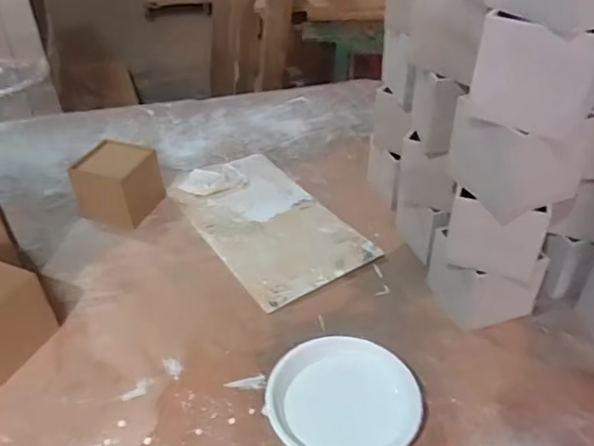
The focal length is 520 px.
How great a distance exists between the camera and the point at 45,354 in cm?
71.9

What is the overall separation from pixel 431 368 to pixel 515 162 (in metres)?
0.292

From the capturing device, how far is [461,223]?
0.671 meters

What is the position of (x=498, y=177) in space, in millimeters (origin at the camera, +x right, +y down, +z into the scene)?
(236, -53, 614)

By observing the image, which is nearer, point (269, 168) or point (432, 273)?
point (432, 273)

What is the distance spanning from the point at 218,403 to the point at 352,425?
185 millimetres

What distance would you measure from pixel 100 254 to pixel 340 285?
1.342ft

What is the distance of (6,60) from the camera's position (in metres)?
1.876

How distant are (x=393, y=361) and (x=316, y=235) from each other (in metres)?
0.319

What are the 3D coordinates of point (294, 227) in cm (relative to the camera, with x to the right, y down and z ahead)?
(-0.4, 0.8, 93.2)

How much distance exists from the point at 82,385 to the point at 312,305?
13.07 inches

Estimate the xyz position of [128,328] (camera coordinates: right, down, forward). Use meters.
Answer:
(-0.241, 0.151, 0.753)

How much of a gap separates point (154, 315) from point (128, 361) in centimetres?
8.0

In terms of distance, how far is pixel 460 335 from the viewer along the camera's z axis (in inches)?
29.32

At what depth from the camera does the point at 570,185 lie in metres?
0.619

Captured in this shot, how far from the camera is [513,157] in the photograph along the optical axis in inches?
23.05

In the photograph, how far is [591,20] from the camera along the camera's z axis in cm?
48.1

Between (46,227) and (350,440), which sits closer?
(350,440)

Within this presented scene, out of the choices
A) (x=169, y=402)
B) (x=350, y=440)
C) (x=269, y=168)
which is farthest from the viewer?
(x=269, y=168)

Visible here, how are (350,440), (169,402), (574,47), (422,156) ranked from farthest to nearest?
(422,156), (169,402), (350,440), (574,47)

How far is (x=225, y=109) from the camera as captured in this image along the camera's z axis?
130.0 cm

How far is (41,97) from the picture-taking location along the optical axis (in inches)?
79.10

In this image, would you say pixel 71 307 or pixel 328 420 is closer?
pixel 328 420
